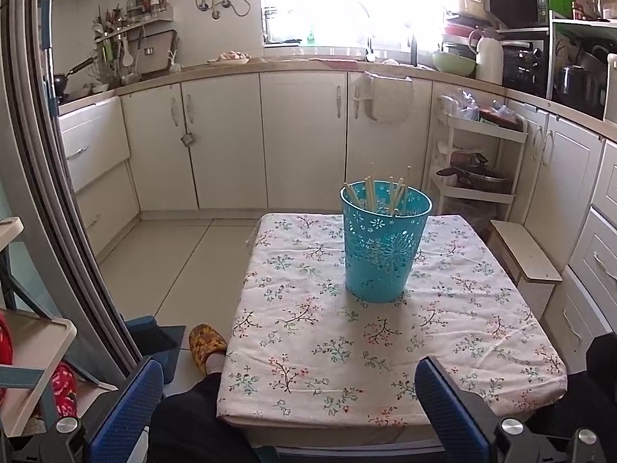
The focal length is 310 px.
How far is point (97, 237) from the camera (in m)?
1.28
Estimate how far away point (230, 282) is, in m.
1.22
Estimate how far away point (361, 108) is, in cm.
117.7
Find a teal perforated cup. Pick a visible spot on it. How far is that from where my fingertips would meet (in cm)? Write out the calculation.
Where the fingertips would meet: at (286, 353), depth ~ 13.1 cm
Teal perforated cup: at (383, 245), depth ~ 41.0 cm
Forward = object depth - fingertip depth = 41.0 - 13.1 = 27.9 cm
Right of the fingertips ~ 13.1 cm
Down from the fingertips ~ -7.0 cm
Total distance = sqrt(forward**2 + right**2 + down**2) = sqrt(27.9**2 + 13.1**2 + (-7.0)**2) = 31.6 cm
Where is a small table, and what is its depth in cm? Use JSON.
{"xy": [289, 388], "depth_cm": 35.9}
